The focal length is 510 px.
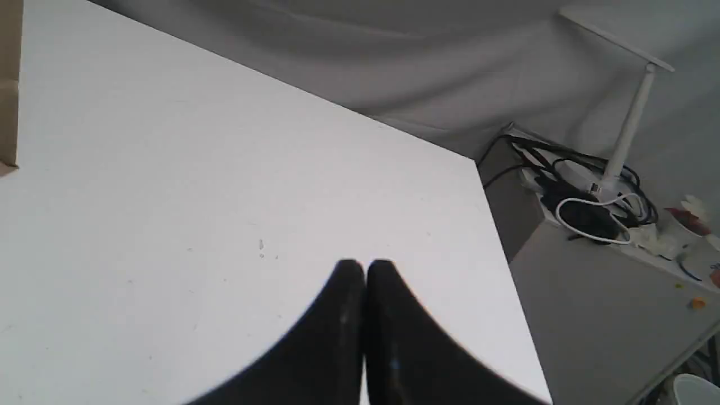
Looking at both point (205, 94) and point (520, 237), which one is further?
point (520, 237)

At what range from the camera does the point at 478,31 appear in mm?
1194

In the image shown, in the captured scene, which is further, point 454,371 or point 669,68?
point 669,68

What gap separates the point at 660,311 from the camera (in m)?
1.097

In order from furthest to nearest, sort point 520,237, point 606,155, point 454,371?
point 606,155
point 520,237
point 454,371

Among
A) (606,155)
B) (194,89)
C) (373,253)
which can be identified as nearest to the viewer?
(373,253)

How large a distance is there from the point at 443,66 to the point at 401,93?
0.121 meters

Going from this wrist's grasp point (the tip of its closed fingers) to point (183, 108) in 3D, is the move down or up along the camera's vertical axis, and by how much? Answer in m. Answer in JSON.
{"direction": "up", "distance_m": 0.098}

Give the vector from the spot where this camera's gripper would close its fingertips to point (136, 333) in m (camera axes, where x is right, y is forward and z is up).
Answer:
(-0.138, 0.191, -0.066)

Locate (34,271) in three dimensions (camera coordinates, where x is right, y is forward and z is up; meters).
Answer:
(-0.203, 0.316, -0.060)

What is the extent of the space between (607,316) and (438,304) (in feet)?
2.753

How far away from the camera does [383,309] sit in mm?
90

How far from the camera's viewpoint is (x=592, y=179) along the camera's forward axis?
3.891 ft

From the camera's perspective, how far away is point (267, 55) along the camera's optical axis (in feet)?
3.796

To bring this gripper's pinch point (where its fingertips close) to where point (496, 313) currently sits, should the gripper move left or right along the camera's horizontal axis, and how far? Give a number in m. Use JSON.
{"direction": "right", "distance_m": 0.122}

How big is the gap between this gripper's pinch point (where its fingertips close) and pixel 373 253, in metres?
0.352

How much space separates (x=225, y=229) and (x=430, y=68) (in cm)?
92.0

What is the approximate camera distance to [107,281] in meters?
0.331

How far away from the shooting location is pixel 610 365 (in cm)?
118.9

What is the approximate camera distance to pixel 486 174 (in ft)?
4.395

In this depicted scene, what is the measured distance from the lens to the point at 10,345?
10.78 inches

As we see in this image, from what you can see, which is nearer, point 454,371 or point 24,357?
point 454,371

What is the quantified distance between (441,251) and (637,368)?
0.936m

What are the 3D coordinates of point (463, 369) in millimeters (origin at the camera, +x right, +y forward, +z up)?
(13, 70, -27)

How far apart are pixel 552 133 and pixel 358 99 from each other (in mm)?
532

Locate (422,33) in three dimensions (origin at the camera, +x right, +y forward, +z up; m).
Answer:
(0.133, 1.177, 0.325)

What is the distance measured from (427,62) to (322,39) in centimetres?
26.4
